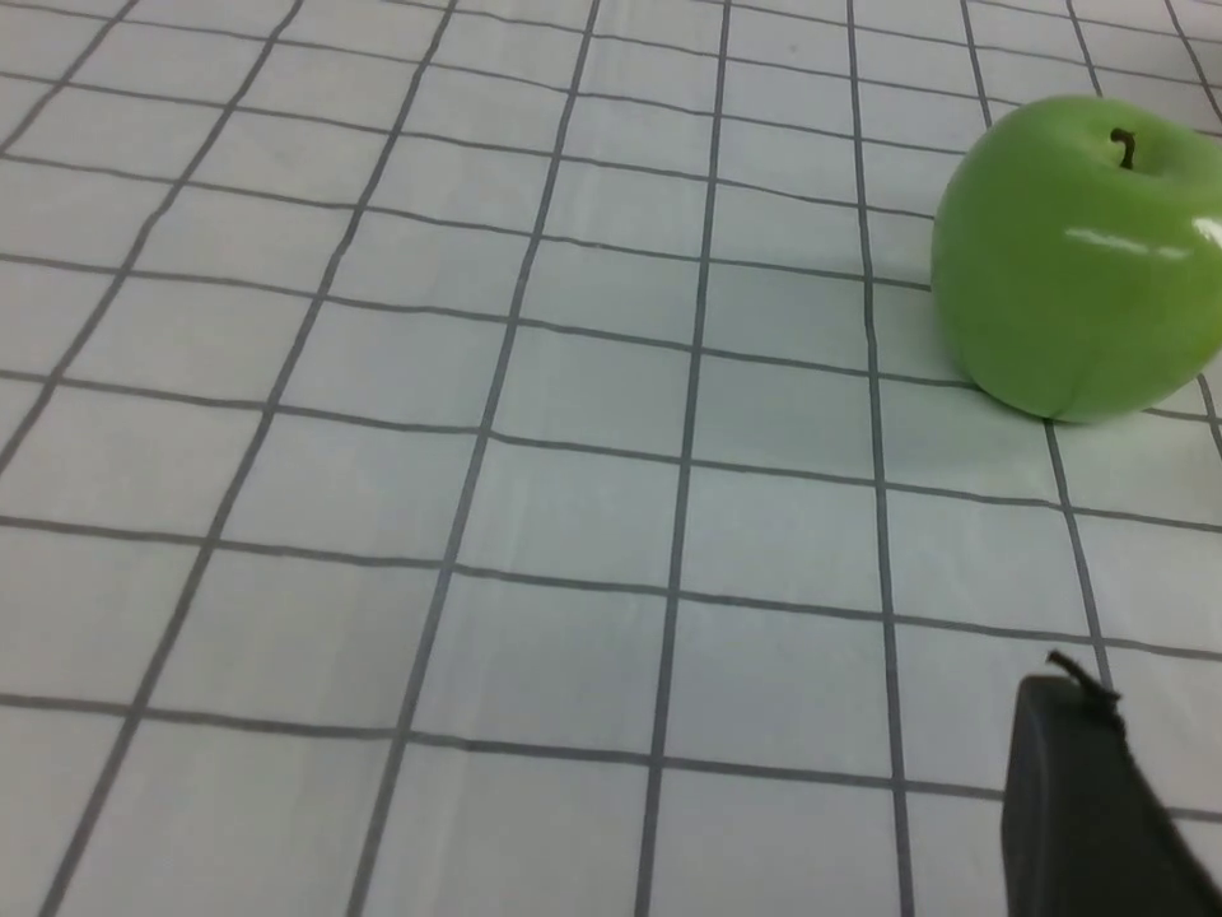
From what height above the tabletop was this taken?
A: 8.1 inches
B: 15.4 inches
A
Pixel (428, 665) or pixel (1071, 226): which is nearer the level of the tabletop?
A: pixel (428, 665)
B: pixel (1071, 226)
A
